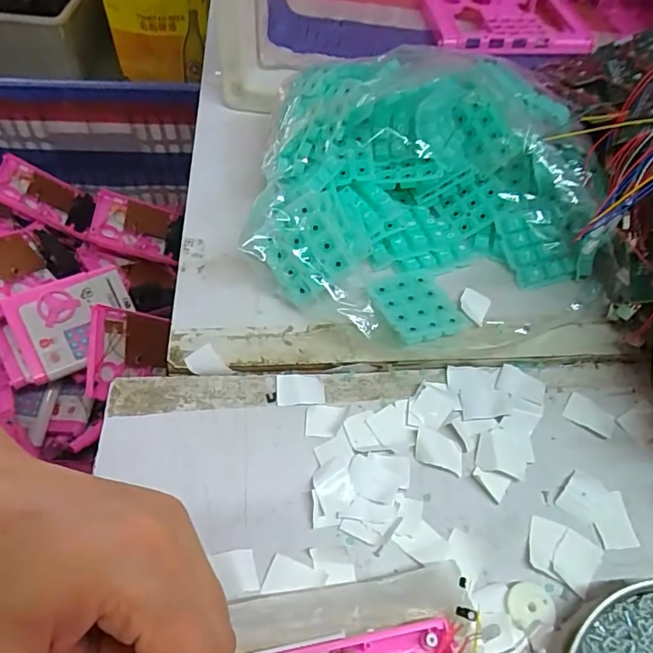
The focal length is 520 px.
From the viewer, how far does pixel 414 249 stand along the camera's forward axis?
0.374 m

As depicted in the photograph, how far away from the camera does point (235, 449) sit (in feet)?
1.002

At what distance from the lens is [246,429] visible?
1.026 feet

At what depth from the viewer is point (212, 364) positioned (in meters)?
0.326

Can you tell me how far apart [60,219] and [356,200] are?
72.6cm

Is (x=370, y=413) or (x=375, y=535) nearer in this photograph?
(x=375, y=535)

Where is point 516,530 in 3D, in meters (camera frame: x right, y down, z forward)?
(0.104, 0.112, 0.286)

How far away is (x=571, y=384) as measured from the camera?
13.46 inches

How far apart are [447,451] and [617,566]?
0.338 feet

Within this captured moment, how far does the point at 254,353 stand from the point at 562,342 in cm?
20.6

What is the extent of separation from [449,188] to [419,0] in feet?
1.108

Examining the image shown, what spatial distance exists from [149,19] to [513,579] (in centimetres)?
161.3

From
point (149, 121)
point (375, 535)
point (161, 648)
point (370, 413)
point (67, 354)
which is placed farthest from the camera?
point (149, 121)

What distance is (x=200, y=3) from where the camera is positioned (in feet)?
4.496

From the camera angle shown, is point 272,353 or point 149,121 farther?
point 149,121

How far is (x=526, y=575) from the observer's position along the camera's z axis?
0.892 ft

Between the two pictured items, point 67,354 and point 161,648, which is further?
point 67,354

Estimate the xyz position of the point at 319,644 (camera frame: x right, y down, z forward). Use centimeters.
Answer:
(-0.3, 13.0, 21.4)

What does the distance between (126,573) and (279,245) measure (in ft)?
0.736

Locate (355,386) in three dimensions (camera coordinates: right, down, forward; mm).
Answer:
(19, 38, 333)

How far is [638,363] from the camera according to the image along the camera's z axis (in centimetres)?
35.1

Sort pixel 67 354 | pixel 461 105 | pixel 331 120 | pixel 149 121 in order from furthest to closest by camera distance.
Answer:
pixel 149 121
pixel 67 354
pixel 461 105
pixel 331 120

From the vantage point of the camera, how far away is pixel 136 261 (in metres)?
0.878
